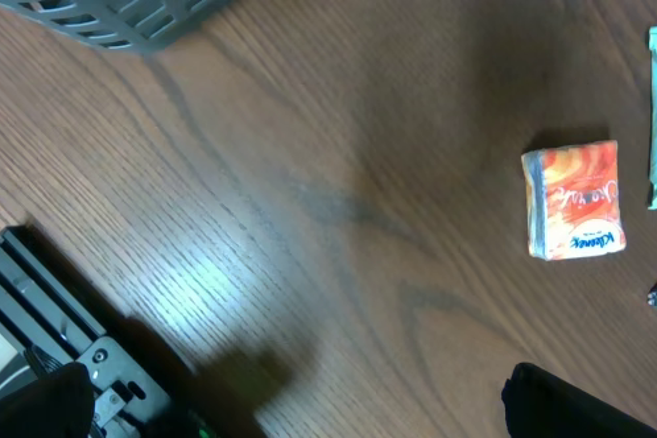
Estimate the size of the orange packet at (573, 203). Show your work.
True span ≈ 7.0 cm
Opposite edges: (568, 149), (578, 256)
Span in the image = √((578 - 568)² + (256 - 149)²) = 107 px
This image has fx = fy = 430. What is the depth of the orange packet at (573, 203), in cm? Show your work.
Distance from the camera = focal length · true span / span in the image = 430 · 7.0 / 107 = 28.1 cm
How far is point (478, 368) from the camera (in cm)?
31.4
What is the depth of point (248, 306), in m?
0.319
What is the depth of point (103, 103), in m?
0.314
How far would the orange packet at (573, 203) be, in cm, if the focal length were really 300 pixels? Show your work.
Distance from the camera = focal length · true span / span in the image = 300 · 7.0 / 107 = 19.6 cm
